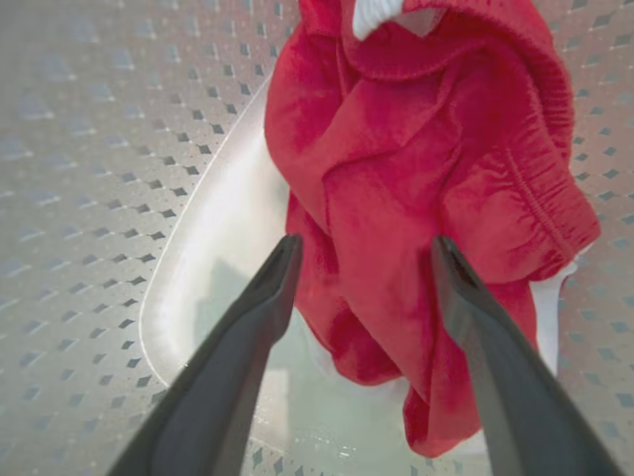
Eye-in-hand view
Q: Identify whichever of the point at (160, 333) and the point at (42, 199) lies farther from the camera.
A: It would be the point at (160, 333).
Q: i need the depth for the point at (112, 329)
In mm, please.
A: Depth: 153 millimetres.
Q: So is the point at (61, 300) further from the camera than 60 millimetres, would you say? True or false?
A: true
